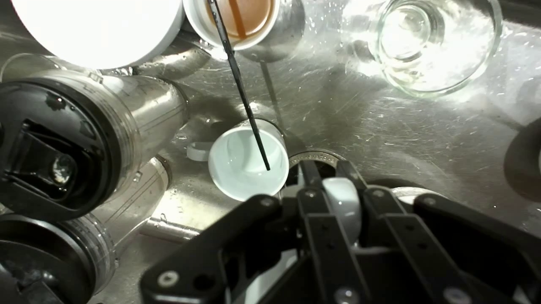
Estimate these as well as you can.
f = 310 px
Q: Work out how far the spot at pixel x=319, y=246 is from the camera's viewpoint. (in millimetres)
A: Its depth is about 87 mm.
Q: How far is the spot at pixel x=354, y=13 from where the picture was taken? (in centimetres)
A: I'd estimate 33.3 cm.
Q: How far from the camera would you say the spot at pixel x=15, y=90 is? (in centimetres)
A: Estimated at 18.4 cm.
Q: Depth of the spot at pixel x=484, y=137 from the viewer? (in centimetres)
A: Approximately 36.5 cm.
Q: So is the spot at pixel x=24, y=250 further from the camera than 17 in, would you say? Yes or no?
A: no
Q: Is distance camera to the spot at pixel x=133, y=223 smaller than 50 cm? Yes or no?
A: yes
